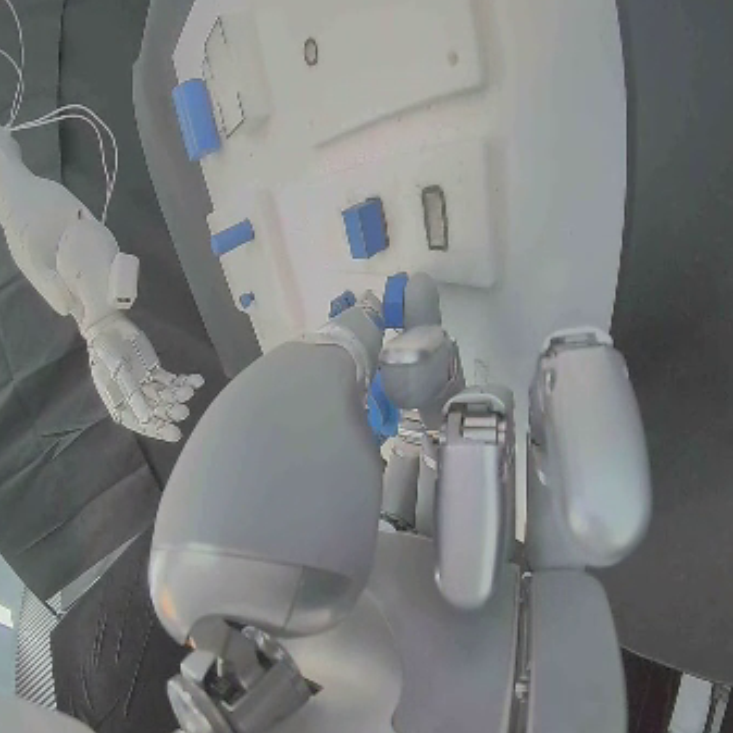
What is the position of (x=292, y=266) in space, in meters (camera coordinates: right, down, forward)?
(-0.064, -0.070, 0.246)

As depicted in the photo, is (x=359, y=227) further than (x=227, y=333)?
No

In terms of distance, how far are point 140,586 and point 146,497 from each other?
0.343 m

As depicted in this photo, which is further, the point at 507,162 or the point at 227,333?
the point at 227,333

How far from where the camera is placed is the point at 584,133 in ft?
0.240

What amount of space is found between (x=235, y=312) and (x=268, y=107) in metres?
0.314

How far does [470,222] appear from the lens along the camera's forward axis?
0.374ft

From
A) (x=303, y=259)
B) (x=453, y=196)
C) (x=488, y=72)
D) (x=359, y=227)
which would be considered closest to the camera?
(x=488, y=72)

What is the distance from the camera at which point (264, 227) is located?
22.6 centimetres

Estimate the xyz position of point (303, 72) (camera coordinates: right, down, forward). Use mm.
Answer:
(-35, -131, 131)

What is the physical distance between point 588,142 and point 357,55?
102 millimetres

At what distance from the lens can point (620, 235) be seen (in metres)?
0.079

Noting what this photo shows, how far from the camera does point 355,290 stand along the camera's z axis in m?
0.204

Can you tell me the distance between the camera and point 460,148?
10.2 cm

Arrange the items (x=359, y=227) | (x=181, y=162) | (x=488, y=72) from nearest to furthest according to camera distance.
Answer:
(x=488, y=72)
(x=359, y=227)
(x=181, y=162)

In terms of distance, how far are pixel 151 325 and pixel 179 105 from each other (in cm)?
101.2

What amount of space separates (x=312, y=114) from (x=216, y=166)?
0.190 m

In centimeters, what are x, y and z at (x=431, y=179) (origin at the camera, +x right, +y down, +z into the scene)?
(2.8, -6.5, 11.6)

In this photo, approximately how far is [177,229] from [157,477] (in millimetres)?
1018

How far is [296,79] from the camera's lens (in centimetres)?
13.6

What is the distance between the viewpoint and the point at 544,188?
0.301 ft

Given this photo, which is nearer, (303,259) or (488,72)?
(488,72)

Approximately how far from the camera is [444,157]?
107 mm
